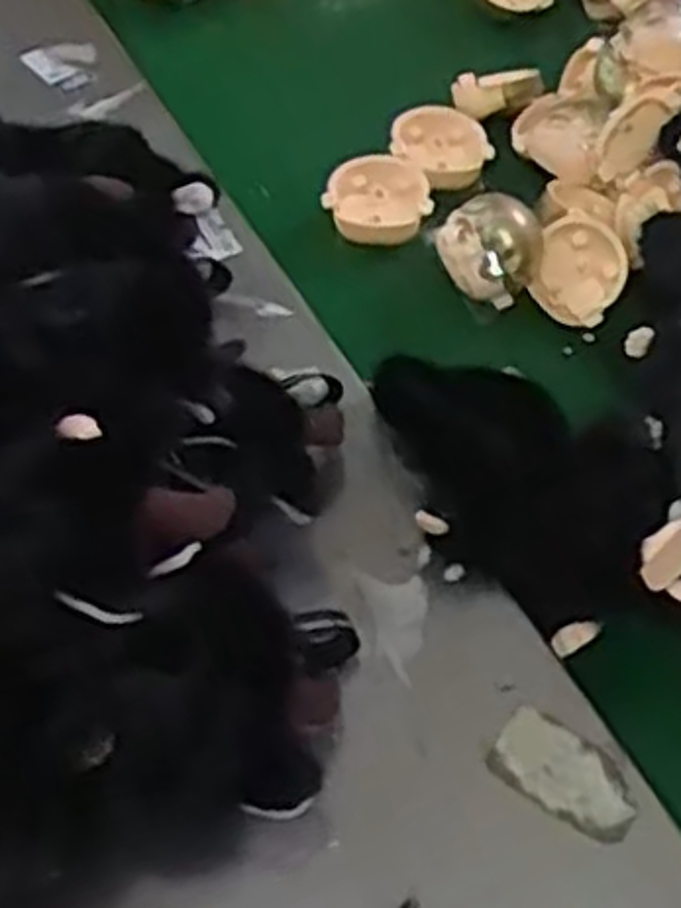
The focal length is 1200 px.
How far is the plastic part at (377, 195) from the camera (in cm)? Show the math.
Edges: (320, 199), (433, 199)
True size ≈ 5.6 cm
Size in pixels = 433 - 320 = 113 px
Depth = focal length · true size / size in pixels = 1200 · 5.6 / 113 = 59.5 cm
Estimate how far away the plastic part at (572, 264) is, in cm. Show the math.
Edges: (578, 211), (578, 330)
True size ≈ 5.5 cm
Size in pixels = 330 - 211 = 119 px
Depth = focal length · true size / size in pixels = 1200 · 5.5 / 119 = 55.5 cm
